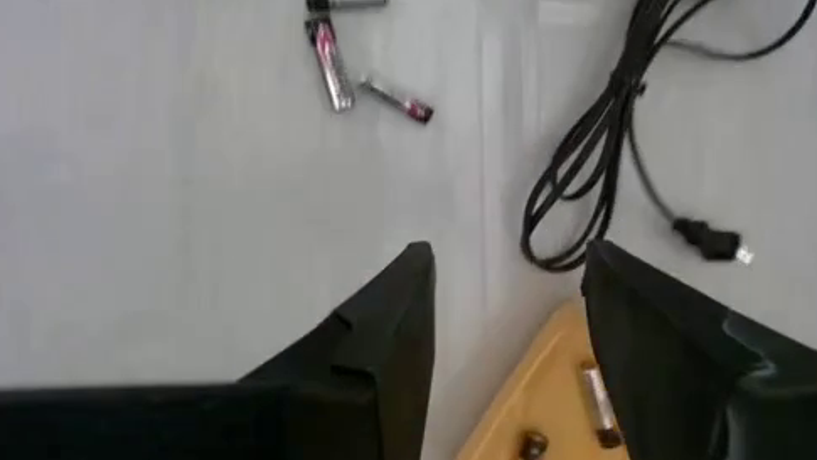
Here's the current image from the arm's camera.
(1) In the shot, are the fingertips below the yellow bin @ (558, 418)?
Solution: no
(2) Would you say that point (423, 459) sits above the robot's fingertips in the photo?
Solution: no
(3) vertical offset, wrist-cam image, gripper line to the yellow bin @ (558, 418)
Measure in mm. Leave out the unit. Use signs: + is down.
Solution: 179
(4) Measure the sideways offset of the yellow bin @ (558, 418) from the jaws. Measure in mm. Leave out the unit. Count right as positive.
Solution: 43
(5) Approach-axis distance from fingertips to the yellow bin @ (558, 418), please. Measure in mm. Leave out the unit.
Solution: 149
